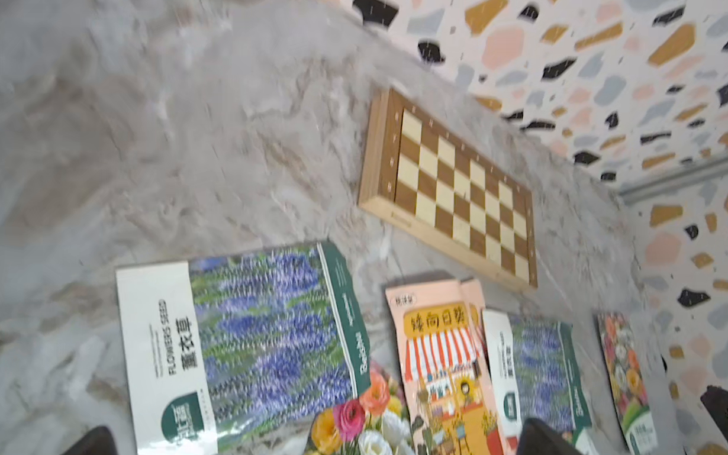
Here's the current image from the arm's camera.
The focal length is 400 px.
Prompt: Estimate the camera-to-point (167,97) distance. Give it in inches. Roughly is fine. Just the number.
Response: 11

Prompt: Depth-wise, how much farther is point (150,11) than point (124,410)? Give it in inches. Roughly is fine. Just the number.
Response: 3

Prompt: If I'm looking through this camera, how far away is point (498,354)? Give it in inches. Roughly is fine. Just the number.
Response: 18

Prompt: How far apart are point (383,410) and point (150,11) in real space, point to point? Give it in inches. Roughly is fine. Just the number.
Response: 14

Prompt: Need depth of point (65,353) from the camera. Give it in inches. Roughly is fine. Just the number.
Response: 8

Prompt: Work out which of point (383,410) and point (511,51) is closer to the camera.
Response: point (383,410)

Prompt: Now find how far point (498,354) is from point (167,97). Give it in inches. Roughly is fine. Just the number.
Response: 16

